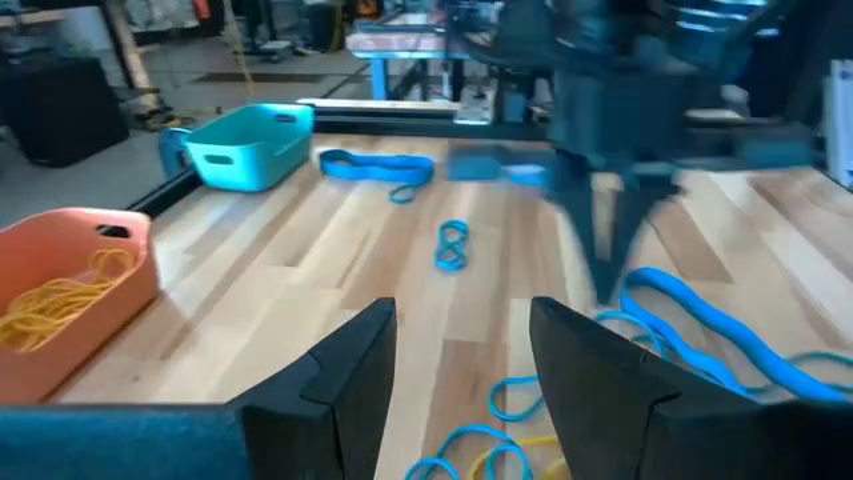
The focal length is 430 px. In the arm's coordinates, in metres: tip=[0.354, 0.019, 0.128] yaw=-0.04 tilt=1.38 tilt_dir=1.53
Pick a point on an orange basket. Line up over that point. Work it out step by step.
Orange basket: pixel (48, 246)
Where the gripper would land: below the picture
Gap right in the picture ≈ -0.310 m
Gap up in the picture ≈ 0.202 m
Picture right, in the arm's axes = (cos(yaw), sin(yaw)) = (cos(-0.04), sin(-0.04)) = (0.999, -0.040)
Picture up, in the arm's axes = (-sin(yaw), cos(yaw)) = (0.040, 0.999)
Move = gap right × picture right + gap up × picture up = -0.310 × (0.999, -0.040) + 0.202 × (0.040, 0.999) = (-0.302, 0.214) m
New position = tip + move = (0.354, 0.019) + (-0.302, 0.214) = (0.052, 0.233) m
Length of the move = √((-0.302)² + 0.214²) = 0.370 m
Lined up already (within 0.02 m)? 0.370 ≥ 0.02, so no
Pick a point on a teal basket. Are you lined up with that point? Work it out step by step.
Teal basket: pixel (264, 147)
Where the gripper would land: below the picture
Gap right in the picture ≈ -0.188 m
Gap up in the picture ≈ 0.364 m
Picture right, in the arm's axes = (cos(yaw), sin(yaw)) = (cos(-0.04), sin(-0.04)) = (0.999, -0.040)
Picture up, in the arm's axes = (-sin(yaw), cos(yaw)) = (0.040, 0.999)
Move = gap right × picture right + gap up × picture up = -0.188 × (0.999, -0.040) + 0.364 × (0.040, 0.999) = (-0.173, 0.371) m
New position = tip + move = (0.354, 0.019) + (-0.173, 0.371) = (0.181, 0.390) m
Length of the move = √((-0.173)² + 0.371²) = 0.409 m
Lined up (within 0.02 m)? 0.409 ≥ 0.02, so no
